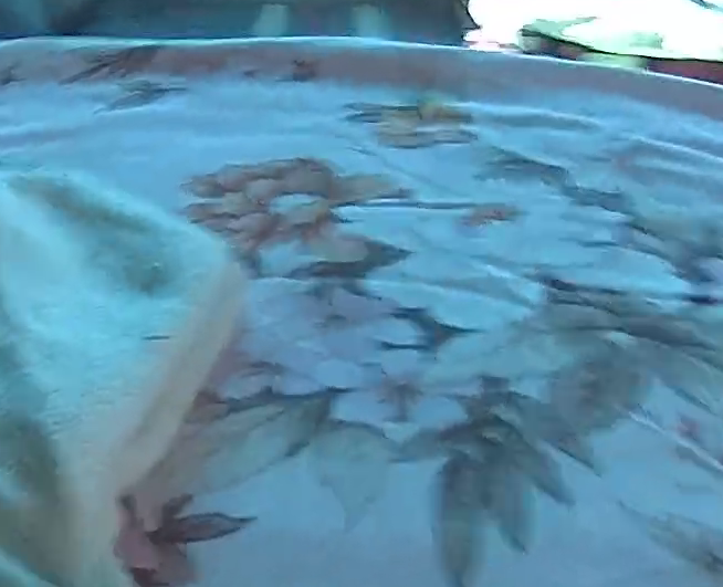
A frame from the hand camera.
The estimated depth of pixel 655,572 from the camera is 19.9cm.
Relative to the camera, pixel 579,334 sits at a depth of 28.9cm.
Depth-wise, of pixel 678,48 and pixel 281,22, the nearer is pixel 678,48.
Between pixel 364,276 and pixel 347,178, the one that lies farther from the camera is pixel 347,178.
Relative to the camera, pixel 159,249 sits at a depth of 28.0cm.
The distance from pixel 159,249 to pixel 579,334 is 15.0cm.
